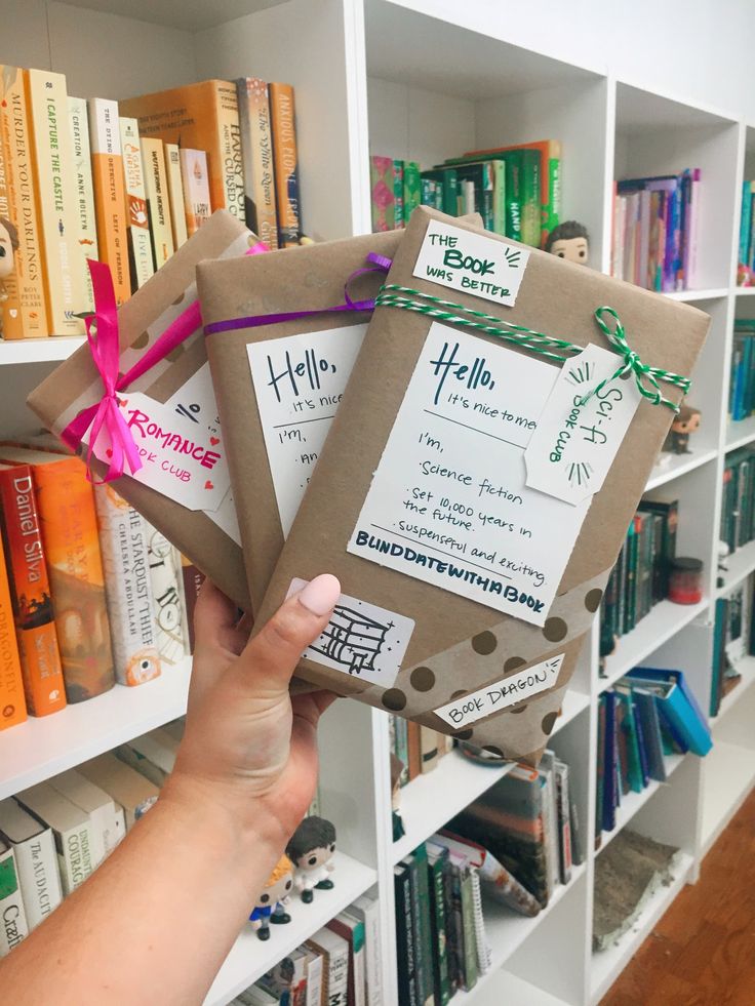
To grasp the white paper tag at column 470, row 480, what opening width is needed? Give it in cm. A rough figure will do. Answer in JSON.

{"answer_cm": 9}

